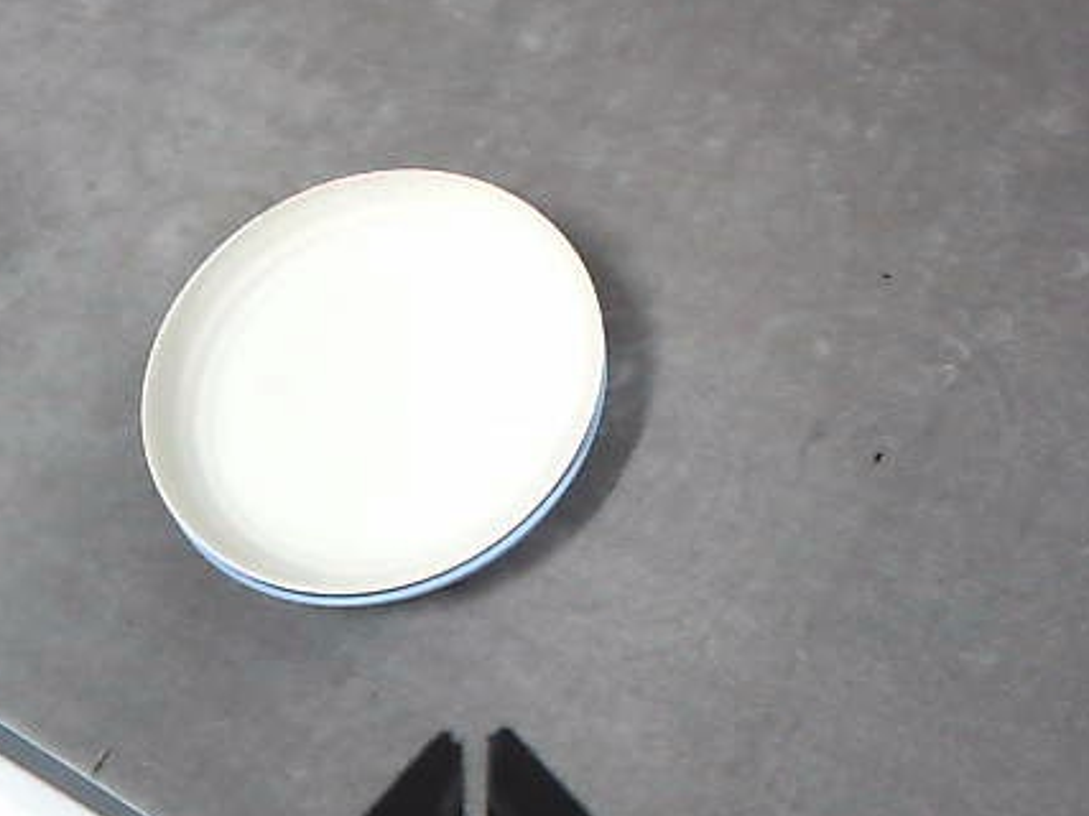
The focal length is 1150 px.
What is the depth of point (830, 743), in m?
0.401
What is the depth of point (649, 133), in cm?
54.9
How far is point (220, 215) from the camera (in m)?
0.593
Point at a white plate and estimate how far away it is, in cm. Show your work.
Position in the image: (378, 376)
Endpoints: (166, 503), (585, 271)
Size in the image = √((585 - 166)² + (503 - 271)²) = 479 px
Actual size ≈ 20.2 cm
Distance = focal length × actual size / size in the image = 1150 × 20.2 / 479 = 48.5 cm
